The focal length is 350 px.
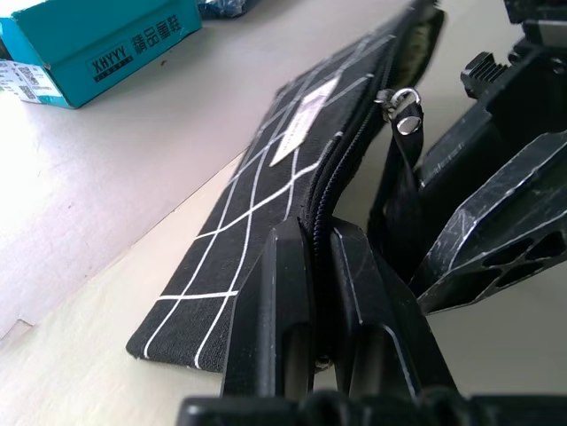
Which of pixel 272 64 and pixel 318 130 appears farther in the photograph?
pixel 272 64

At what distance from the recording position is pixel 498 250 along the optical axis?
0.078m

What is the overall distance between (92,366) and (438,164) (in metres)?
0.168

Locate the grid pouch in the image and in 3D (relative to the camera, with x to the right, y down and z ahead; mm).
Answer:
(267, 214), at (-7, 0, 138)

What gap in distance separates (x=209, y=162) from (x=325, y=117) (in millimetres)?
139

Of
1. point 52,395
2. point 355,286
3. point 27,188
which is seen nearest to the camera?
point 355,286

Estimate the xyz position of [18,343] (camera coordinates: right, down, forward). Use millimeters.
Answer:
(-135, 66, 175)

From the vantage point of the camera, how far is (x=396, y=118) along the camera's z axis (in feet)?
0.353

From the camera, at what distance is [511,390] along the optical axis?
0.122 metres

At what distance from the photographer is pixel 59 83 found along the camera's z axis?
12.75 inches

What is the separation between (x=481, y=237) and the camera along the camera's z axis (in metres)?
0.079

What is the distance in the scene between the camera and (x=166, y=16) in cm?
39.6

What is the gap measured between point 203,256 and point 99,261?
0.079m

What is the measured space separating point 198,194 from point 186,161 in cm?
4.0

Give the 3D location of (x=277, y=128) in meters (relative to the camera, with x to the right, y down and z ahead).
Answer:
(-0.003, -0.045, 0.181)

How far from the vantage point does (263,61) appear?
34.5cm

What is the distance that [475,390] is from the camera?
0.122 m
